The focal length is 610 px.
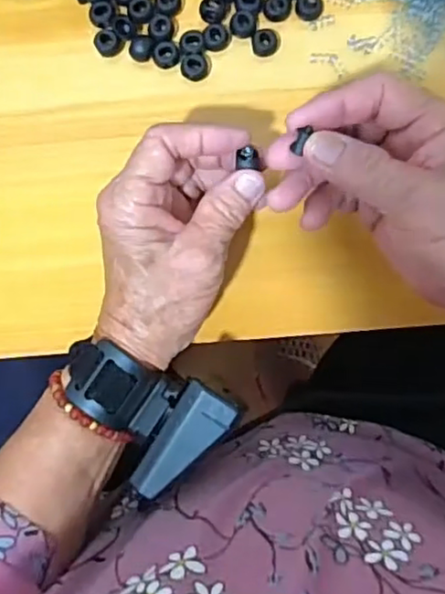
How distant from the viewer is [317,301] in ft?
1.285

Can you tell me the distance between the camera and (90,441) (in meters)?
0.323

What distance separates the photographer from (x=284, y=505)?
334 millimetres

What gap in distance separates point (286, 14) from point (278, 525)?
300 millimetres

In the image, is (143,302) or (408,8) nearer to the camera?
(143,302)

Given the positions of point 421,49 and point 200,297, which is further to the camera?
point 421,49

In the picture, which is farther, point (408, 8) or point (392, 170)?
point (408, 8)

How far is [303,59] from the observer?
0.388 metres

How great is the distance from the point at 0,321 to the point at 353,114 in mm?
244

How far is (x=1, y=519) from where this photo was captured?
0.305 meters

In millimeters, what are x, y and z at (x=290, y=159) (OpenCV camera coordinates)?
(35, -72, 308)

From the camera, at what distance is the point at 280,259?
389 mm

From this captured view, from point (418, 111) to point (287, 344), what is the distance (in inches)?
22.63

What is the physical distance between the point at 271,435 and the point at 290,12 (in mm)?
284

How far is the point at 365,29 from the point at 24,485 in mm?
338

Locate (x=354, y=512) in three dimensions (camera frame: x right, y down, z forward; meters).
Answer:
(0.064, 0.102, 0.323)

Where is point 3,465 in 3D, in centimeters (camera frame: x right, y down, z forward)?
(-11.2, 8.3, 31.8)

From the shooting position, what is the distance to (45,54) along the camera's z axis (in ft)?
1.273

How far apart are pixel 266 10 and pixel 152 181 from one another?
0.160 metres

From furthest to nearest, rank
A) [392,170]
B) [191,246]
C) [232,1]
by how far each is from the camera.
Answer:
[232,1], [191,246], [392,170]

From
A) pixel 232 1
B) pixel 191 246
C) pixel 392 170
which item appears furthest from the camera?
pixel 232 1

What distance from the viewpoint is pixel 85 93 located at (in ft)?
1.289

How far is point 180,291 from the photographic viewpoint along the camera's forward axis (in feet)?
1.027
